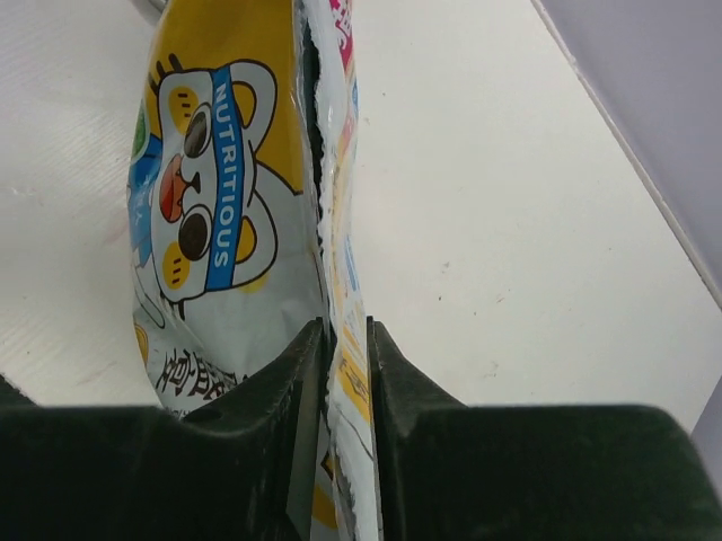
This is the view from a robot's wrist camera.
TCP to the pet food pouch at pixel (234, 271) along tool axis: 4.9 cm
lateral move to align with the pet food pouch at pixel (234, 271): left by 5.2 cm
